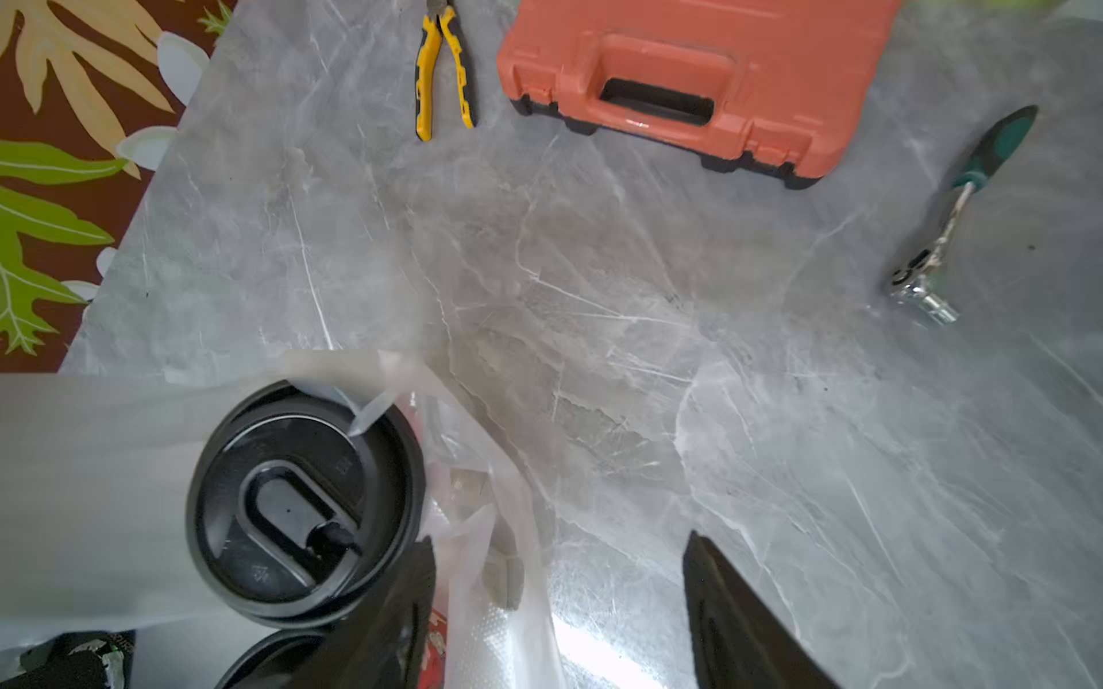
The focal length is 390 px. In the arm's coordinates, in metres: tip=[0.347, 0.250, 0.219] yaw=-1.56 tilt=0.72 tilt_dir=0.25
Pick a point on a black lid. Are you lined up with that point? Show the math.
Black lid: pixel (304, 498)
Spot straight below the gripper: (607, 480)
Offset right in the image ~ -0.092 m
Offset up in the image ~ 0.009 m (as if seen from straight overhead; perspective puts the point's pixel below the landing spot)
Image right, in the arm's axes = (cos(yaw), sin(yaw)) = (cos(-1.56), sin(-1.56)) = (0.011, -1.000)
Image up, in the arm's axes = (-sin(yaw), cos(yaw)) = (1.000, 0.011)
Move = offset right * image right + offset up * image up = -0.092 * (0.011, -1.000) + 0.009 * (1.000, 0.011) = (0.008, 0.092) m
Goal = tip + move = (0.347, 0.250) + (0.008, 0.092) = (0.355, 0.342) m
Length of the move = sqrt(0.008**2 + 0.092**2) = 0.092 m
Lined up (within 0.02 m)? 0.092 >= 0.02, so no
